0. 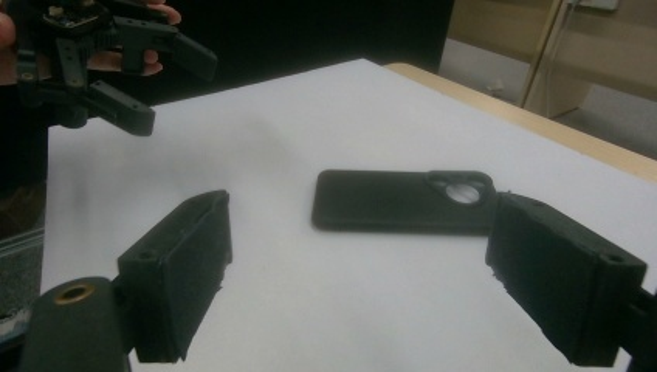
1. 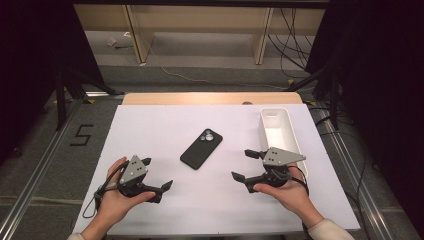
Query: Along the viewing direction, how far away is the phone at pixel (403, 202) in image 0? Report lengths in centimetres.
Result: Roughly 29.5 centimeters
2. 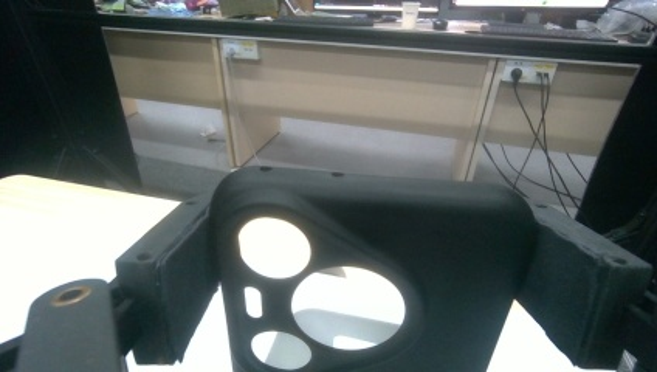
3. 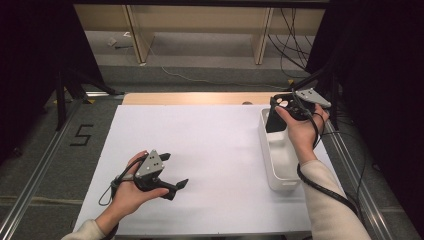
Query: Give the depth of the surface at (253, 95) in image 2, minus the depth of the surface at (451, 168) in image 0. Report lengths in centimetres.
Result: 124.9 centimeters
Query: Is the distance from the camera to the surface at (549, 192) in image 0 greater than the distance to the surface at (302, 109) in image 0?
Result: No
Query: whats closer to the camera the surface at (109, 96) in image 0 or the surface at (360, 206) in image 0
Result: The surface at (109, 96) in image 0
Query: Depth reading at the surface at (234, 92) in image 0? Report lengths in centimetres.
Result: Roughly 51.0 centimeters
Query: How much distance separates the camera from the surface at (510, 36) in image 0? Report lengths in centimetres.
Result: Roughly 155.5 centimeters
